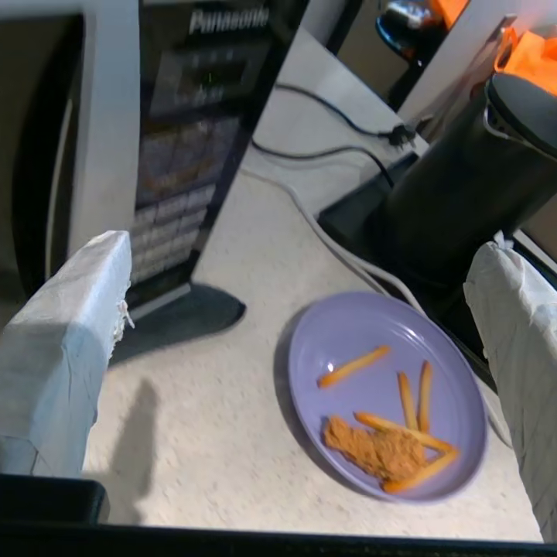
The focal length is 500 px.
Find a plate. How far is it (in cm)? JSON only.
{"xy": [355, 322], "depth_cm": 47.3}
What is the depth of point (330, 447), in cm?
40.1
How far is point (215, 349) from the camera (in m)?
0.434
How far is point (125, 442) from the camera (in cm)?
36.5
